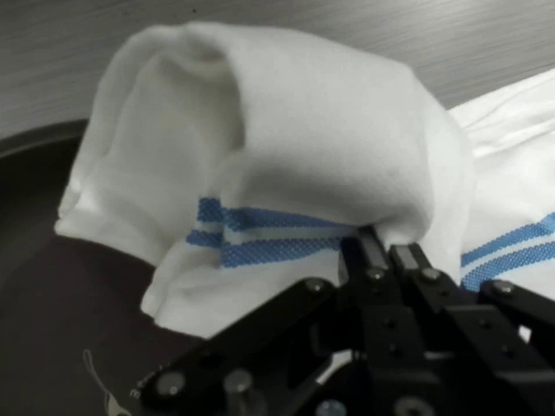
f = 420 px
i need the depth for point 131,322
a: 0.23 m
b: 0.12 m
a: 0.23 m

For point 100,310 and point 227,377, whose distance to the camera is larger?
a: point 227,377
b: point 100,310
b: point 100,310

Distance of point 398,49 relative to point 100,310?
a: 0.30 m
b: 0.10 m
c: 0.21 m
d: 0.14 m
c: 0.21 m

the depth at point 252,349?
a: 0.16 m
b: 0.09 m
b: 0.09 m

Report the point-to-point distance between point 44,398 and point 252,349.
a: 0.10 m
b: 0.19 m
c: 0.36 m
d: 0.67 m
b: 0.19 m

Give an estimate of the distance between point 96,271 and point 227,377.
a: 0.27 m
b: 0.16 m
b: 0.16 m

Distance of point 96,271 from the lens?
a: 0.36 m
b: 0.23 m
b: 0.23 m

